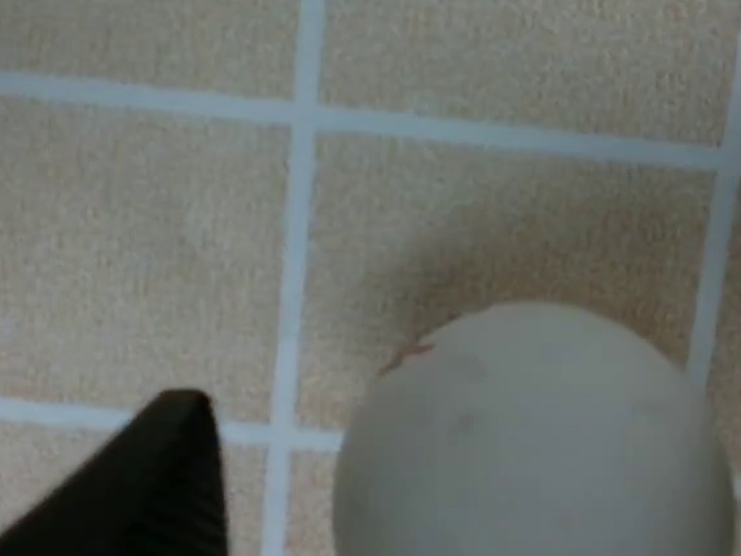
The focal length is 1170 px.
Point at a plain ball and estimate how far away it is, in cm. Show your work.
Location: (536, 497)
Edges: (340, 456), (726, 456)
Apparent span = 726 - 340 = 386 px
Actual span: about 3.8 cm
Distance from the camera = focal length * actual span / apparent span = 1170 * 3.8 / 386 = 11.5 cm
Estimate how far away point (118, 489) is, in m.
0.093
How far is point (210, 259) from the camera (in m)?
0.135
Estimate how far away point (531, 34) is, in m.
0.129
